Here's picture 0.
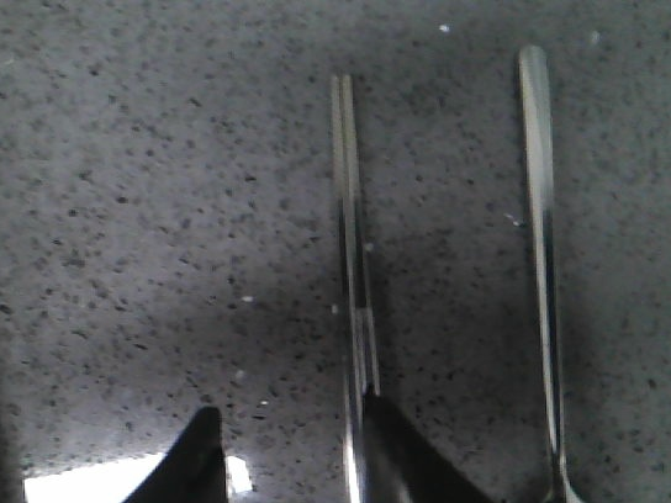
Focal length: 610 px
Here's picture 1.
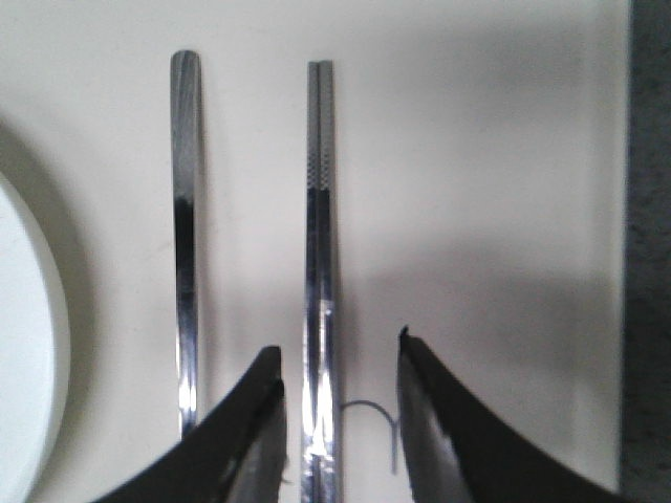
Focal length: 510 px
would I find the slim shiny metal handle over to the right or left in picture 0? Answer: Right.
